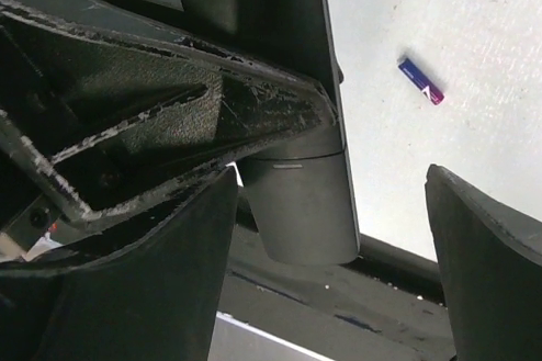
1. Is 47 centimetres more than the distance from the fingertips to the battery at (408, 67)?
yes
